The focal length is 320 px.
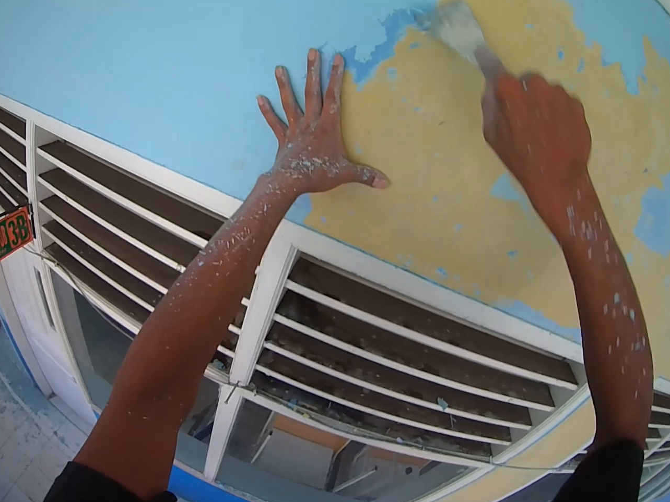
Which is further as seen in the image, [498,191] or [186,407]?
[498,191]

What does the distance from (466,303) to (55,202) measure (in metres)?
1.002

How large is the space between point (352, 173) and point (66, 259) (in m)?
0.887

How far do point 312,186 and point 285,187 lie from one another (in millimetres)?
37

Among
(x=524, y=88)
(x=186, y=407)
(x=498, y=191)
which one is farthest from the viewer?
(x=498, y=191)

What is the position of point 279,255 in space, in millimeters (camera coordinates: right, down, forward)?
(-87, 8, 501)

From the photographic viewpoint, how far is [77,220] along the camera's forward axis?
620 mm

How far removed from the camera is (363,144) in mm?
395

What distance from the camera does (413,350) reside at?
0.621 m

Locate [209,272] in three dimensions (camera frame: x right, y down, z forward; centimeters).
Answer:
(-10.7, 2.0, 26.0)

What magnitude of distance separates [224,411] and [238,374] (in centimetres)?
23.2

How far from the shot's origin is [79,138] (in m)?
0.484

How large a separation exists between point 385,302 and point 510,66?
1.428 ft

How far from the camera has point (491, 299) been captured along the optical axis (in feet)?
1.512

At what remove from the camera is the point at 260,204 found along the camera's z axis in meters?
0.307

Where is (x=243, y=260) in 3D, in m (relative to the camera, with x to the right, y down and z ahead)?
(-0.083, 0.010, 0.286)

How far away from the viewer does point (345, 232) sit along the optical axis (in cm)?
45.9

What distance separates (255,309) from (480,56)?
1.729 ft

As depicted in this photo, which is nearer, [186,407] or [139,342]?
[139,342]

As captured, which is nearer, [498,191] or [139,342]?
[139,342]

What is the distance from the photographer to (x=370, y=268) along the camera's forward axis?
0.479m

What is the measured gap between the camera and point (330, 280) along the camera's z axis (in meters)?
0.576

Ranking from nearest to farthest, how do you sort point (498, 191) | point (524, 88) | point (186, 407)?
point (524, 88) → point (186, 407) → point (498, 191)
